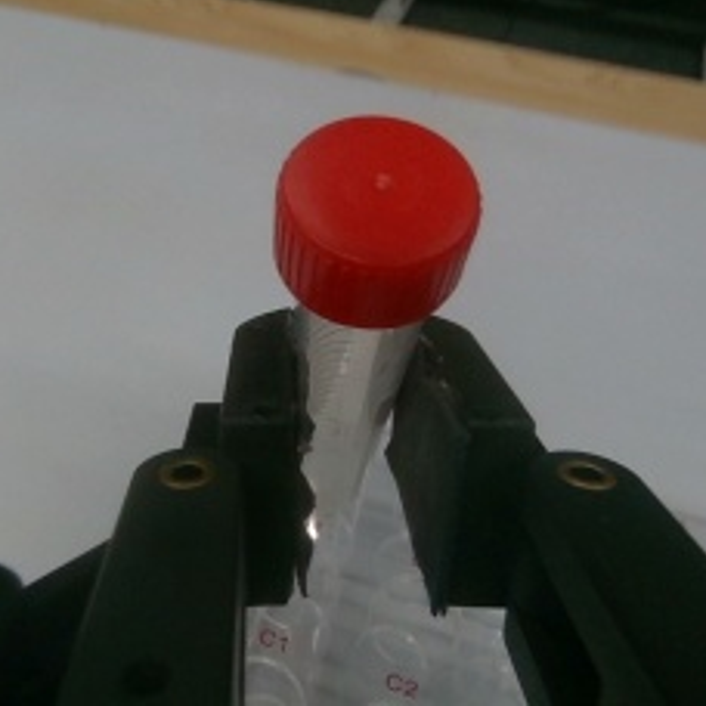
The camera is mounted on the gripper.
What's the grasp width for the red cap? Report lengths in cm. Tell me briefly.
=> Maybe 1.9 centimeters.
